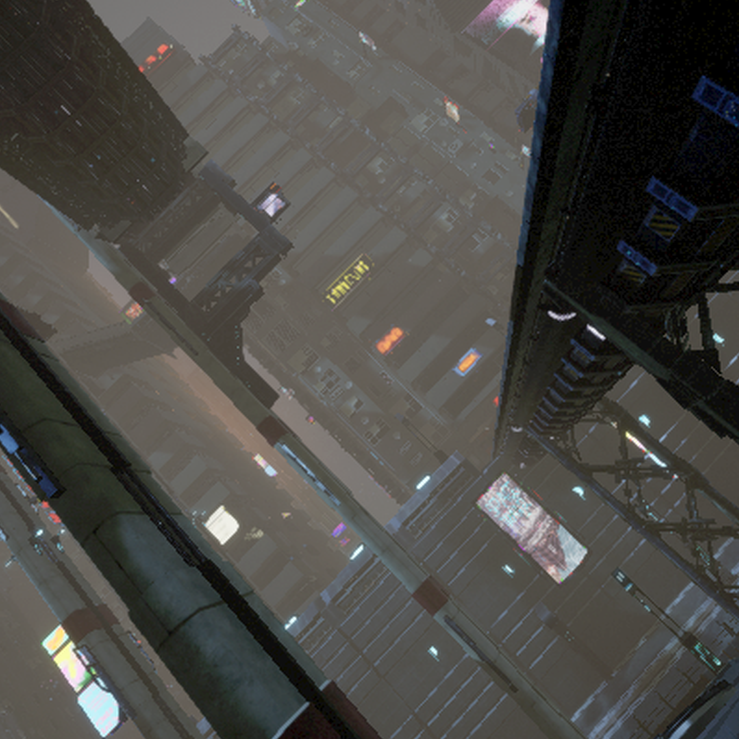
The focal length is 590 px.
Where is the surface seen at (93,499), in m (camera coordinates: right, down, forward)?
(-3.75, 1.77, 8.30)

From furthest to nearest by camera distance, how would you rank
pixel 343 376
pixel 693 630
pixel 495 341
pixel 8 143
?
pixel 343 376, pixel 495 341, pixel 693 630, pixel 8 143

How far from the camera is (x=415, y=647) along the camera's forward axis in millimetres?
33383

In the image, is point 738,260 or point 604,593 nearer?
point 738,260

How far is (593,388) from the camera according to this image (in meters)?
12.9

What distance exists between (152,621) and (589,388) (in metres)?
9.63

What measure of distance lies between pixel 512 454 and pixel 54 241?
58.5 m

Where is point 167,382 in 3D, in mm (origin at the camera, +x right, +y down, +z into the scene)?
(-21292, 1349, 64062)

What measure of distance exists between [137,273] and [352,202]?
87.2 feet

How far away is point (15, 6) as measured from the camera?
53.6ft

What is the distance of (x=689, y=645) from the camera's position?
20014 mm

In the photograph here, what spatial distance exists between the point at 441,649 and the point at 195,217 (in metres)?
27.1

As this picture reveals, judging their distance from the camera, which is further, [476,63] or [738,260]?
[476,63]

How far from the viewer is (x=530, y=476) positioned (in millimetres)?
34174

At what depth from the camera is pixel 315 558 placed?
175ft

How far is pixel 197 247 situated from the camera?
39.8 metres

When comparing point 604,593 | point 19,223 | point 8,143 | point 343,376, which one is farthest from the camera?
point 19,223

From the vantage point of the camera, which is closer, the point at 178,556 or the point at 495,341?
the point at 178,556

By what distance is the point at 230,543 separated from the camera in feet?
159

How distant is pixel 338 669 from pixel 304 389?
947 inches

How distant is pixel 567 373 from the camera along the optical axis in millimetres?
12739

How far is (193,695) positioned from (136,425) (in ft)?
164

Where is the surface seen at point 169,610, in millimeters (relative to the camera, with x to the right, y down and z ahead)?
(-2509, 3040, 7645)
